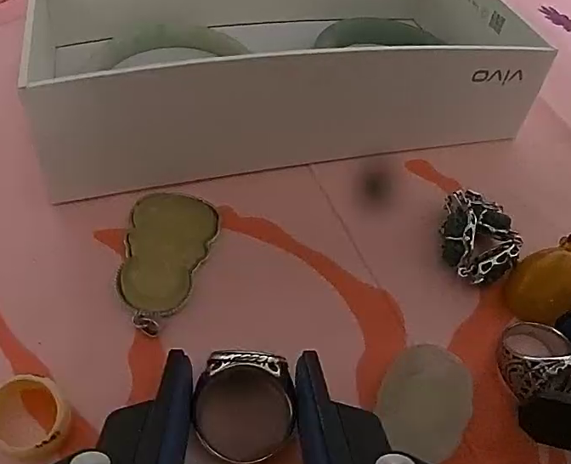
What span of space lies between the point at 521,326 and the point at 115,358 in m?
0.117

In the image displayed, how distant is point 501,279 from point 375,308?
45 millimetres

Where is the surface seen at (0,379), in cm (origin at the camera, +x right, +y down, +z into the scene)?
(-7.3, 3.9, 11.7)

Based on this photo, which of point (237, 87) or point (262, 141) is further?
point (262, 141)

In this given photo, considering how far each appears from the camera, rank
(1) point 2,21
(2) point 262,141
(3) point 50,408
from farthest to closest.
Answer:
(1) point 2,21
(2) point 262,141
(3) point 50,408

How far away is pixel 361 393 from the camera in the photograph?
131 millimetres

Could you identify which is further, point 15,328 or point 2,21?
point 2,21

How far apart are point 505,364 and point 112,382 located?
107 mm

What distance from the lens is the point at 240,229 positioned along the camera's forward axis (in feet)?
0.519

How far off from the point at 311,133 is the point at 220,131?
3.0 centimetres

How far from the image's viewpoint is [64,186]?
149 millimetres

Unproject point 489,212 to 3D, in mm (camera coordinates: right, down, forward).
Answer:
(67, -6, 162)

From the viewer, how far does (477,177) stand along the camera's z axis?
0.187 metres

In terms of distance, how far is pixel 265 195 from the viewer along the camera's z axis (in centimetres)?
16.8

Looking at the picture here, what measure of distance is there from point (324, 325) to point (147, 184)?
7.0 centimetres

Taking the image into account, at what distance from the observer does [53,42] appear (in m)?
0.193

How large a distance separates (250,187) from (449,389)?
8.8cm

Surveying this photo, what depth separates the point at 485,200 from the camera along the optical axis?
0.165 m

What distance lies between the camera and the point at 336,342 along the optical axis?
0.457 ft

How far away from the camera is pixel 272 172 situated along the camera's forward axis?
17.4 cm

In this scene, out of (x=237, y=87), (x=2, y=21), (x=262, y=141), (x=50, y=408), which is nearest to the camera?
(x=50, y=408)

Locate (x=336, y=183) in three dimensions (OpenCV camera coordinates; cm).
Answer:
(1.7, -1.6, 17.5)
